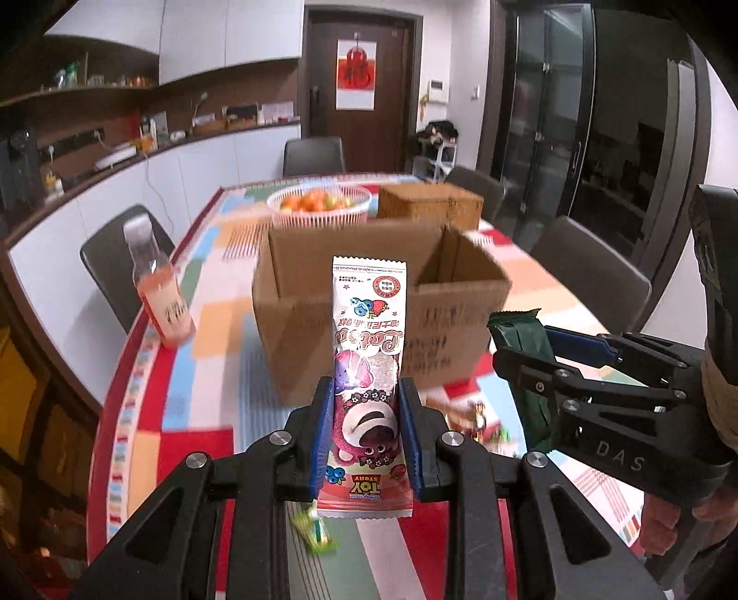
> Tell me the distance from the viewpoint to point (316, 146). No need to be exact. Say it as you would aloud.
one hundred fifty-four centimetres
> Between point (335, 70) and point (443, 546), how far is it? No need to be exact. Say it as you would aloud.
two hundred seventy centimetres
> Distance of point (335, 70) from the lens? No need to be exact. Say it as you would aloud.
one hundred sixty-nine centimetres
